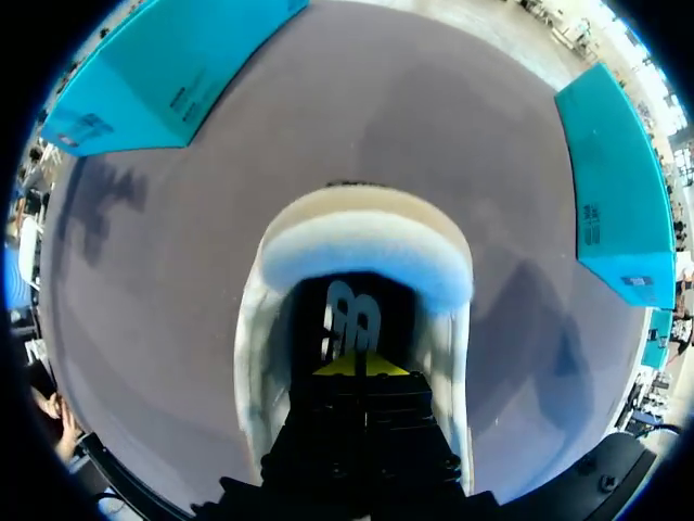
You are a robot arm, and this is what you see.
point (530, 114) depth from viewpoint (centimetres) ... 17.9
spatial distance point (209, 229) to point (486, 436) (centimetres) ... 31.7
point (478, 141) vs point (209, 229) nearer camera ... point (209, 229)
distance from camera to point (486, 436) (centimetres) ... 16.2
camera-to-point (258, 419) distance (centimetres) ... 6.9
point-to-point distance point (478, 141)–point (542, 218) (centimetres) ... 9.9
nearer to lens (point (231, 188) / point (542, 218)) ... point (231, 188)
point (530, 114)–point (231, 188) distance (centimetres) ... 33.9
